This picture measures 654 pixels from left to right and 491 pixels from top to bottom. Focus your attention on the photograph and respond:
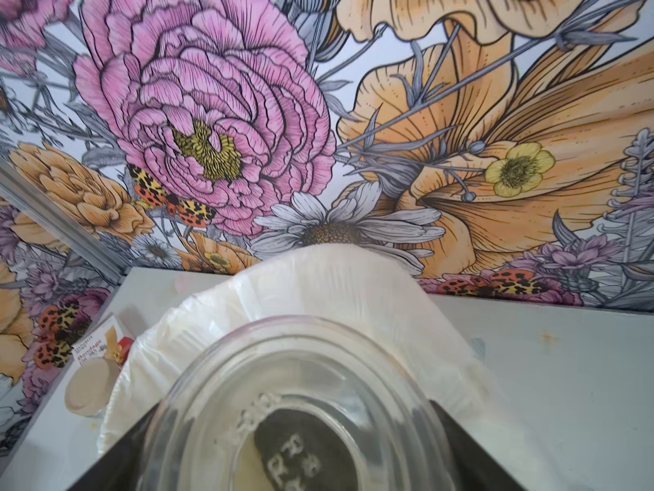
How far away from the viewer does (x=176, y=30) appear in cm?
26.9

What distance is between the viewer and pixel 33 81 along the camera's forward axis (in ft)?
1.07

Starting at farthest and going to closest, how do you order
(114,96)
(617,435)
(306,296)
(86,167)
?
(86,167)
(617,435)
(114,96)
(306,296)

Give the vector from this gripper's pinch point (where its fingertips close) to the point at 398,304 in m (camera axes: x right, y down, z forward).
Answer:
(0.065, -0.010, 0.131)

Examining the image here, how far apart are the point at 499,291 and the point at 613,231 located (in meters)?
0.17

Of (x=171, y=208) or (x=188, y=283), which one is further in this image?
(x=188, y=283)

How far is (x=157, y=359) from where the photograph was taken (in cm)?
21.1

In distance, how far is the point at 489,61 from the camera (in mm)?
265

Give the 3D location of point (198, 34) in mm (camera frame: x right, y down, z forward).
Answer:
(-131, -198, 271)

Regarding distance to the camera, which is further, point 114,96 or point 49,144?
point 49,144

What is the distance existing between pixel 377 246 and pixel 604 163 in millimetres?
261

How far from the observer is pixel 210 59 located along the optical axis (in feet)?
0.94

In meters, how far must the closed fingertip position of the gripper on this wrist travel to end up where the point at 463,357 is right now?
0.13

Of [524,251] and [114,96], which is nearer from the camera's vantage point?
[114,96]

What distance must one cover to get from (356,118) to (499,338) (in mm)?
390

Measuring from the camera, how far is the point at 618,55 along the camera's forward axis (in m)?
0.25

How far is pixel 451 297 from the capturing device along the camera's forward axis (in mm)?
520

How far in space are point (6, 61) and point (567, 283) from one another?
83.3 cm

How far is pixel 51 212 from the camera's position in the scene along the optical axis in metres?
0.53

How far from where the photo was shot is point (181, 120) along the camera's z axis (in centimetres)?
34.4

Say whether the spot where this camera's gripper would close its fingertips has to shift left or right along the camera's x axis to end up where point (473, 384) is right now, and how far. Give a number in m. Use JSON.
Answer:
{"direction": "right", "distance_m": 0.096}

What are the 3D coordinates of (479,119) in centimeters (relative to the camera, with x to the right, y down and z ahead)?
(14.9, -11.6, 30.2)

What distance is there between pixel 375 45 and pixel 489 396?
0.27m

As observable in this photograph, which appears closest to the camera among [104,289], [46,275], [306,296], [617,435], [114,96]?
[306,296]

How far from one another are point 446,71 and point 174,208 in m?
0.45

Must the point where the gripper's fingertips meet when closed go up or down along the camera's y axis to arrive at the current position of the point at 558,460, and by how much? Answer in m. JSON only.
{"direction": "down", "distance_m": 0.197}

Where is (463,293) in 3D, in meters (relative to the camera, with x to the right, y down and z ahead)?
(0.241, 0.083, 0.529)
